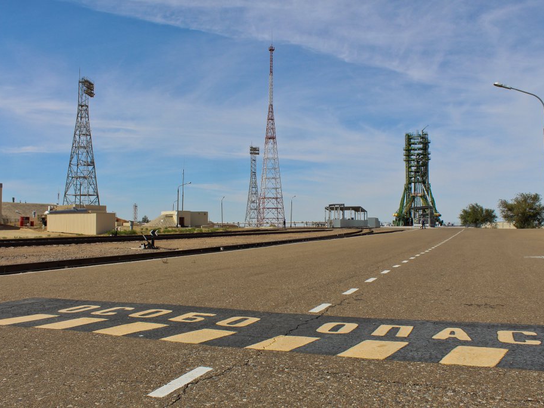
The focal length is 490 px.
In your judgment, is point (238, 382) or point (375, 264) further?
point (375, 264)

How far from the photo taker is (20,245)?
26.8m

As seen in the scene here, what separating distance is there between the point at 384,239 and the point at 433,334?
34.1 meters

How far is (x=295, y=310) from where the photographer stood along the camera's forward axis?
7.69m

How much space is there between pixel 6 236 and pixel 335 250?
1292 inches

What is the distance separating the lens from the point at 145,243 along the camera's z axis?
25.1m

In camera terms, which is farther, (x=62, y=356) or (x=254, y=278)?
(x=254, y=278)

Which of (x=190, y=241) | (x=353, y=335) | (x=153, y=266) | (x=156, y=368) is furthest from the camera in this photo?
(x=190, y=241)

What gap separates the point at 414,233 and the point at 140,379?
5478 centimetres

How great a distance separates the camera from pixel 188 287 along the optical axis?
10.5 meters

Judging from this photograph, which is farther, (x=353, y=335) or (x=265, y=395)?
(x=353, y=335)

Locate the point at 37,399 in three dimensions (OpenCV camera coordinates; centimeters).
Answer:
(-186, 155, 397)

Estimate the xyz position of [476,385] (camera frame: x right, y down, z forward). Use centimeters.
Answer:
(176, 155, 422)

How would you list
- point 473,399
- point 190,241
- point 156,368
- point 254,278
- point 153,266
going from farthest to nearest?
point 190,241 > point 153,266 > point 254,278 > point 156,368 > point 473,399

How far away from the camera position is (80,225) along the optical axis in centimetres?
5413

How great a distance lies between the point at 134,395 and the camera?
13.2 feet

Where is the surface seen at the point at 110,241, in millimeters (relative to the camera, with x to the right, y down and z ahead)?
(-10641, 2451, 32853)

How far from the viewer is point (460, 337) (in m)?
5.88

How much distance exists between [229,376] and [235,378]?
0.09m

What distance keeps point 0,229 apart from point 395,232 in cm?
4835

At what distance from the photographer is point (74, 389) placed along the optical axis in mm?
4193

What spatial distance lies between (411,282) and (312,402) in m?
7.81

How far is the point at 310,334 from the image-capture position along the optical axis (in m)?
6.05
